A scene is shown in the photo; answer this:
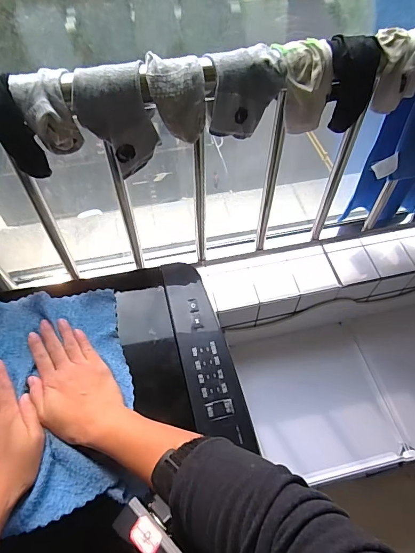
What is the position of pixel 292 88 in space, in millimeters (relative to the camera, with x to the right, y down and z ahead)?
(108, -241, 484)

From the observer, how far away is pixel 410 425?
88.0 centimetres

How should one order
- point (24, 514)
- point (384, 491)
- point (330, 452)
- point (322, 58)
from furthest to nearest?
point (384, 491)
point (330, 452)
point (322, 58)
point (24, 514)

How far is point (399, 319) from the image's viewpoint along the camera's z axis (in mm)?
997

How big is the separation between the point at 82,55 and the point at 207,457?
1.735 feet

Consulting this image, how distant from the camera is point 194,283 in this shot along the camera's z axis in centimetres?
57.2

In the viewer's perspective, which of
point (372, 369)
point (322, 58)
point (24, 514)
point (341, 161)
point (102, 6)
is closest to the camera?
point (24, 514)

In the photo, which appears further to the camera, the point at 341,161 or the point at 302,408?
the point at 302,408

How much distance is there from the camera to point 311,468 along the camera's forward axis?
2.791 ft

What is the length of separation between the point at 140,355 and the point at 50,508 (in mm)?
192

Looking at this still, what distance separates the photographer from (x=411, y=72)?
0.495 meters

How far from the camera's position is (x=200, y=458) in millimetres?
318

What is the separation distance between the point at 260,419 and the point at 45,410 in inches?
22.86

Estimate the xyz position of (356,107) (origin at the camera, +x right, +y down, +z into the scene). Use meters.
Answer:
(0.205, -0.232, 0.519)

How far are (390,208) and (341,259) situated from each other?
179 millimetres

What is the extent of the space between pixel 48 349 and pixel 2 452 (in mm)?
126

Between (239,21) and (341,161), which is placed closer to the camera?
(239,21)

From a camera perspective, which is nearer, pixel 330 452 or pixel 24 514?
pixel 24 514

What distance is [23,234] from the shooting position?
1.002 metres

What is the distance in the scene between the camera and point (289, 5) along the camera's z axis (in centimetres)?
56.7

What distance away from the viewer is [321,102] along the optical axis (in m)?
0.506

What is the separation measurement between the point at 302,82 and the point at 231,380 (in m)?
0.392

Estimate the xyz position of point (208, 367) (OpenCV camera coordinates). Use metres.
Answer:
(0.001, 0.121, 0.503)
